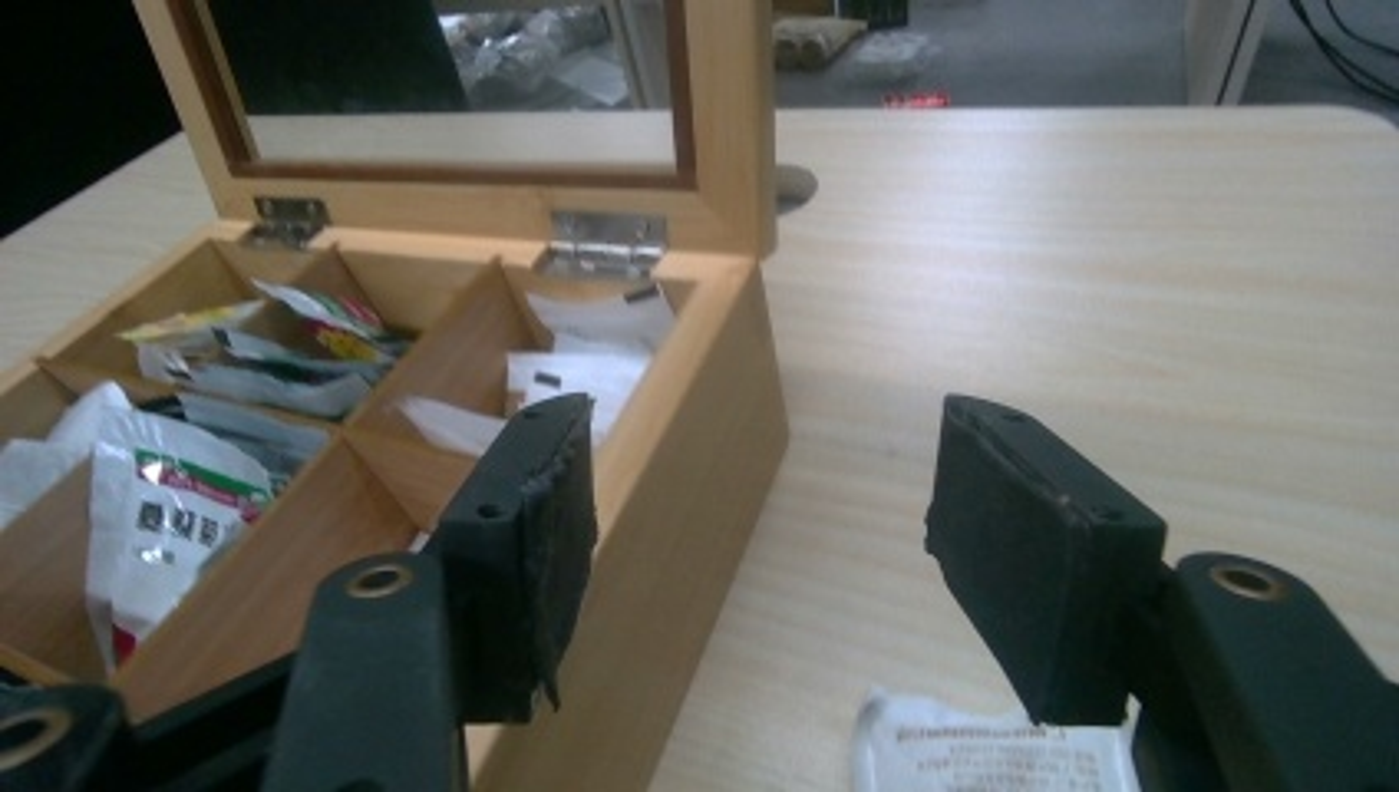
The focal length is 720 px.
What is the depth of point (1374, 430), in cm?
20.2
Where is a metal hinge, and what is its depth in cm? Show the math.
Pixel: (608, 245)
Edges: (603, 274), (606, 214)
Apparent span = sqrt((606 - 603)^2 + (274 - 214)^2) = 60 px
Real span: about 1.7 cm
Distance = focal length * real span / apparent span = 720 * 1.7 / 60 = 20.4 cm
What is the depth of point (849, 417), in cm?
24.3
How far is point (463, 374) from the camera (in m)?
0.204
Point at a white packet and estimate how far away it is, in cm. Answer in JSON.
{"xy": [928, 750], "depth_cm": 15.7}
